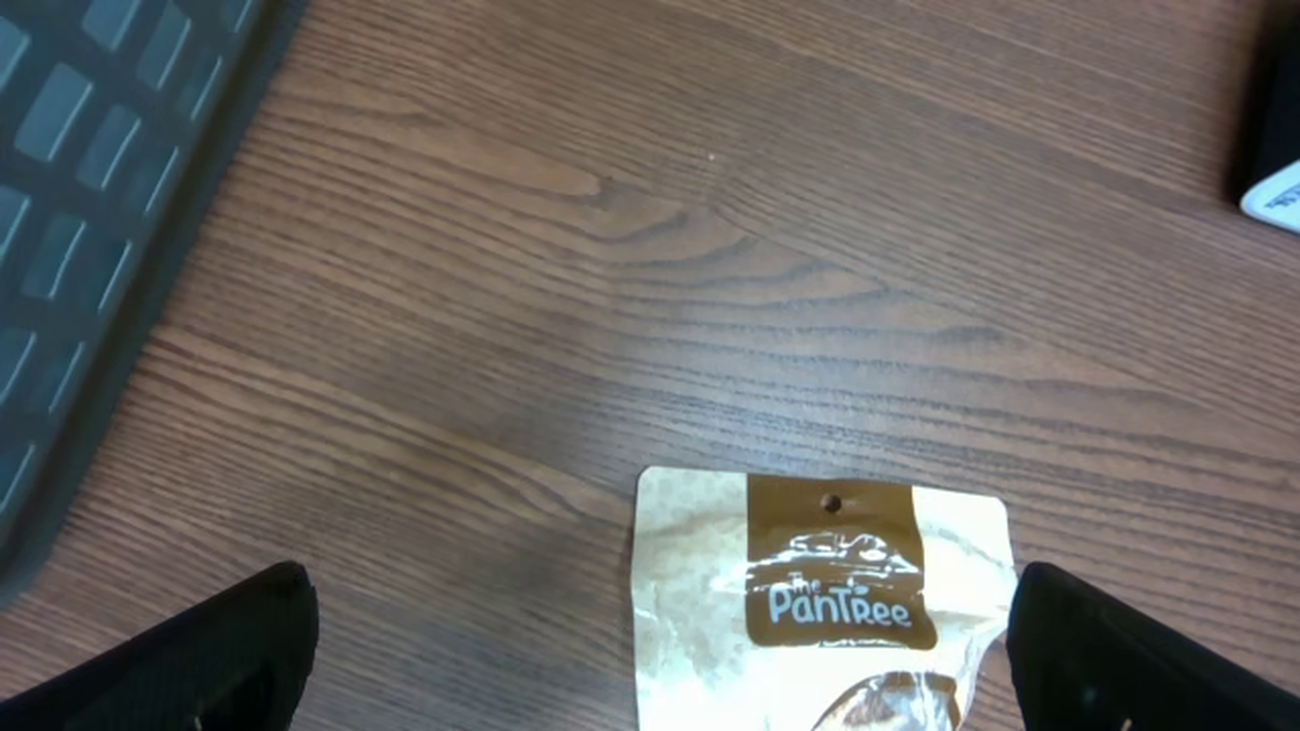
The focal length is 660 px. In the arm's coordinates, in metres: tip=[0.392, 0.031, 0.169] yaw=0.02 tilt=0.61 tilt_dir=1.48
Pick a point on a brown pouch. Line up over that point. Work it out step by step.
Brown pouch: pixel (823, 587)
Where the gripper would land: (617, 512)
Error right in the picture ≈ 0.077 m
Error up in the picture ≈ -0.026 m
Picture right, in the arm's axes = (cos(yaw), sin(yaw)) = (cos(0.02), sin(0.02)) = (1.000, 0.020)
Picture up, in the arm's axes = (-sin(yaw), cos(yaw)) = (-0.020, 1.000)
Move = error right × picture right + error up × picture up = 0.077 × (1.000, 0.020) + (-0.026) × (-0.020, 1.000) = (0.078, -0.024) m
Target = tip + move = (0.392, 0.031) + (0.078, -0.024) = (0.470, 0.007) m
Length of the move = √(0.078² + (-0.024)²) = 0.082 m
Lined up before the move (within 0.02 m)? 0.082 ≥ 0.02, so no
